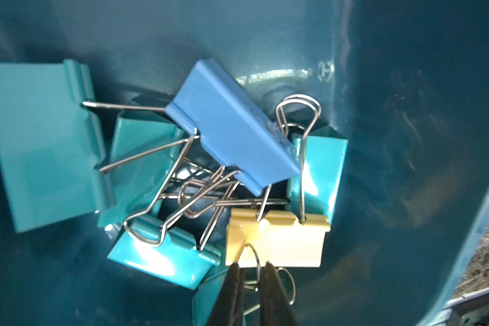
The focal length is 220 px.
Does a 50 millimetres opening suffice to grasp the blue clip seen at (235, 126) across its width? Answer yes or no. Yes.
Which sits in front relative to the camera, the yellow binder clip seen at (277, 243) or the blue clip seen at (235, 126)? The blue clip.
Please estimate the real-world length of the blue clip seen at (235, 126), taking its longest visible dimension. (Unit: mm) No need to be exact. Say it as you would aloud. Fifty millimetres.
